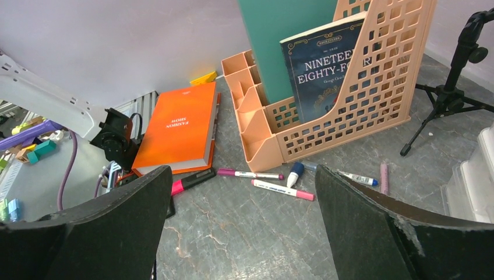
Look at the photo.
Q: How far to go forward till I'm level with the orange book seen at 177,145, in m?
A: About 0.269 metres.
Q: Could you estimate how far the blue-capped marker seen at 297,169 is from the camera, in m?
A: 0.473 metres from the camera.
Q: Does the blue-capped marker seen at 297,169 appear on the left or right relative to the tool tip?
A: I'm going with right.
Q: Looking at the image, how far left or right of the fingertips is the orange book seen at 177,145, in m?
A: Just about 0.153 metres left.
